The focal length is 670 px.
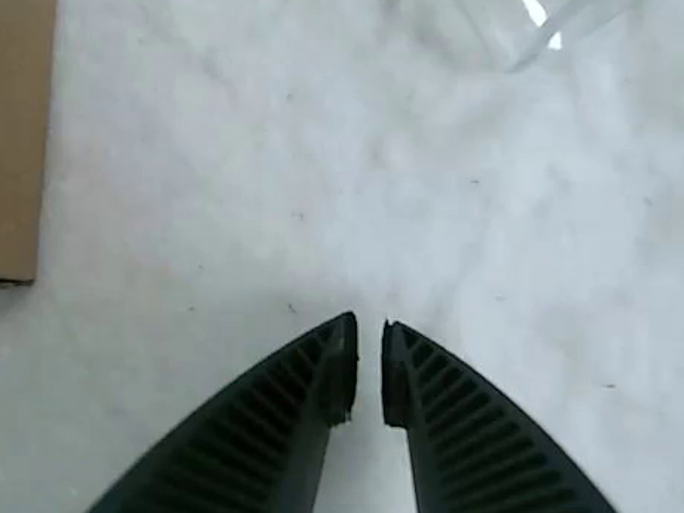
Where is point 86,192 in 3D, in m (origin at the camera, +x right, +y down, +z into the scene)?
(-0.066, -0.016, 0.180)

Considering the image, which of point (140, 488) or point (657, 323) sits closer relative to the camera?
point (140, 488)

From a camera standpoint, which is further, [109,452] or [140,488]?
[109,452]

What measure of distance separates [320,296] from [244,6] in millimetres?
81

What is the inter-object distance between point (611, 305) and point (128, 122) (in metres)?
0.138

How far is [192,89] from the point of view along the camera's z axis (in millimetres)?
183

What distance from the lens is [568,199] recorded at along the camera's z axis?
18.2 centimetres

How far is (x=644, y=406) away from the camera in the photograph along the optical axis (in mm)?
176

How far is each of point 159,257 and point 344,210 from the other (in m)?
0.049

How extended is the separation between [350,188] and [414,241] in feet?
0.072

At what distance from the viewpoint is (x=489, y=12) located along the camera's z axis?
18.3 cm

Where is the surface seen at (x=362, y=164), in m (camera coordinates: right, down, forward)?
(0.005, -0.025, 0.178)

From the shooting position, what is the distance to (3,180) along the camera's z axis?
0.162 metres

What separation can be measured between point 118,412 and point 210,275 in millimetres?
40

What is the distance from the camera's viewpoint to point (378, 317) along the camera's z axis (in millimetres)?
175

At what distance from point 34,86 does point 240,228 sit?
0.060 m

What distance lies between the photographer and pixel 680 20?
186 millimetres

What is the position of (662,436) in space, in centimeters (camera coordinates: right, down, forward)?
(8.6, 4.9, 17.4)

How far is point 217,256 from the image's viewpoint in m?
0.177

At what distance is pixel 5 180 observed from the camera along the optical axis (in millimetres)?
162

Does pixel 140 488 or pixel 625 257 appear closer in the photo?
pixel 140 488
